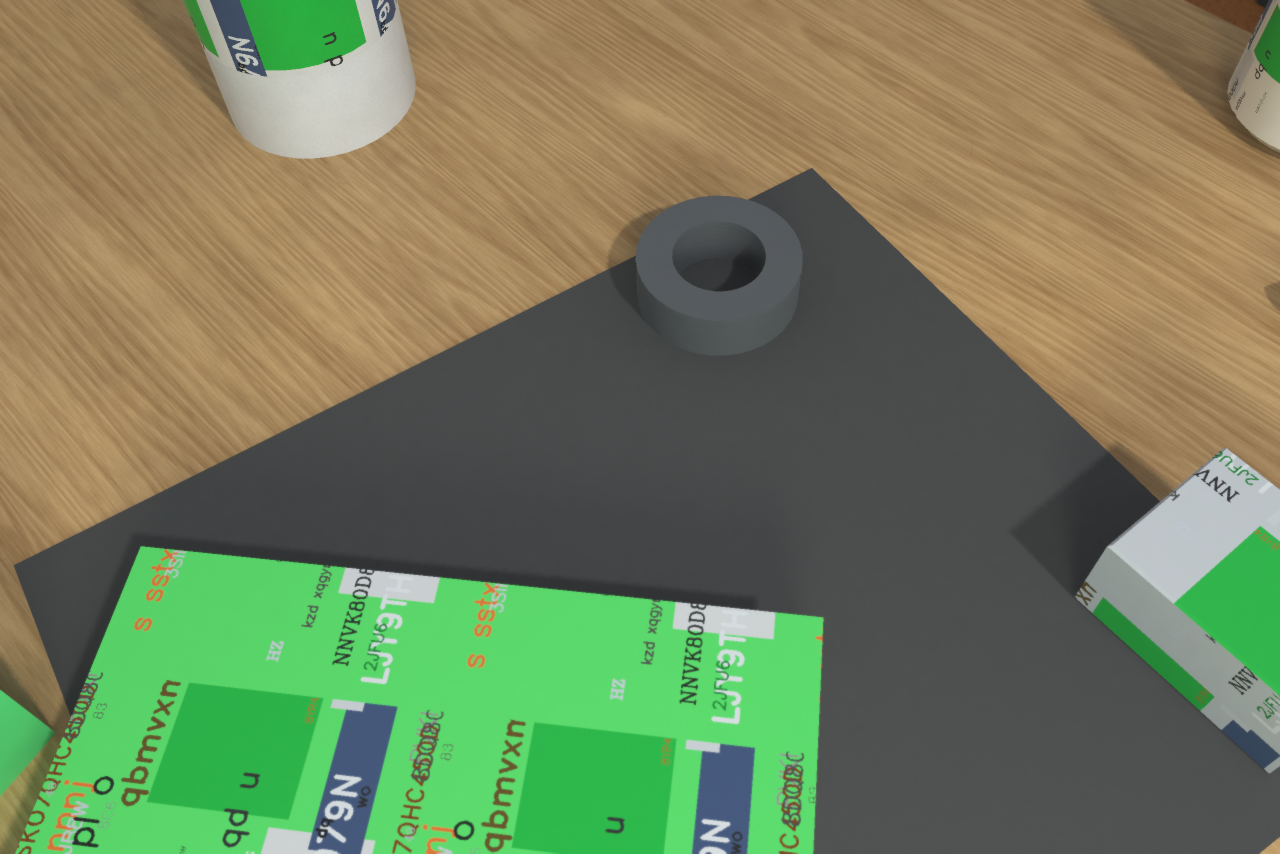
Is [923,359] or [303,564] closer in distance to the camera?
[303,564]

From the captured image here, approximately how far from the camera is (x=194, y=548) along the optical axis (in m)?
0.36

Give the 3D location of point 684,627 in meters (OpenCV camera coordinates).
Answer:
(0.012, 0.053, 0.312)

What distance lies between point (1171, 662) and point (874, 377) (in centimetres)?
12.7

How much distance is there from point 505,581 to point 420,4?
287 millimetres

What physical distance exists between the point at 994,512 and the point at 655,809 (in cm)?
14.8

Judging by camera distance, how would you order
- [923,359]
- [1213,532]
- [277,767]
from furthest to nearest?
[923,359]
[1213,532]
[277,767]

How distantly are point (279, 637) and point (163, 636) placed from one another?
0.103 feet

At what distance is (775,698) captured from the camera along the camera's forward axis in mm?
301

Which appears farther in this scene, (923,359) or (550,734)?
(923,359)

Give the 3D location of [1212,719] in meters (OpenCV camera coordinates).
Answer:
(0.158, 0.081, 0.323)

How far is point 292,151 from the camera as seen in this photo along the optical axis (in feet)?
1.50

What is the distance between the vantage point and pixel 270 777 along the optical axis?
0.960ft

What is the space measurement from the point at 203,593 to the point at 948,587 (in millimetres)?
214

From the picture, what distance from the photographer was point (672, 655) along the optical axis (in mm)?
308

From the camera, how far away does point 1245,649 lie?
0.30 metres

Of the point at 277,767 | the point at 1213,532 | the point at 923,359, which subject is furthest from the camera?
the point at 923,359

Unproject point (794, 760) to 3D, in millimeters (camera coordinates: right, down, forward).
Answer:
(38, 83, 291)

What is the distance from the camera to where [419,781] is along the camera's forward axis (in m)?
0.29

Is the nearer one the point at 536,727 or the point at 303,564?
the point at 536,727

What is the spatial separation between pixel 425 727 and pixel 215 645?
2.48 inches

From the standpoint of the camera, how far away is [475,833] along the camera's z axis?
0.28 m

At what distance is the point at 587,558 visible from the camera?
14.11 inches
